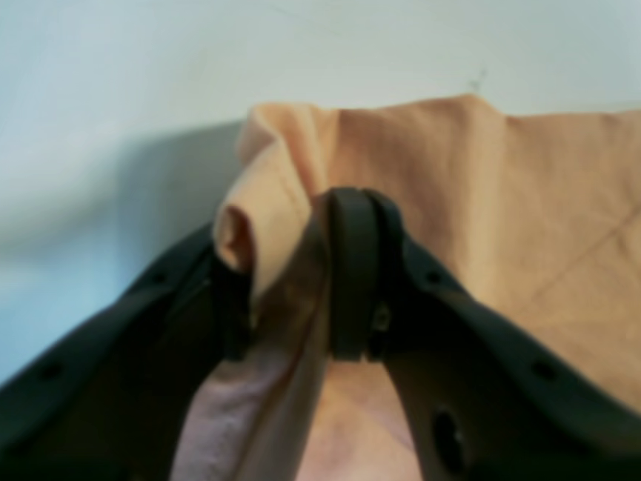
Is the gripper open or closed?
Closed on a fold of fabric
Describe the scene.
A black two-fingered gripper reaches in from the bottom of the view and pinches a fold of tan or peach-coloured fabric. The fabric spreads off to the right over a smooth, pale bluish-white surface. The image is rather blurry, and a soft shadow falls on the surface to the left.
How far away does the point at <598, 214> sit from the point where this was shot?
Maybe 16.5cm.
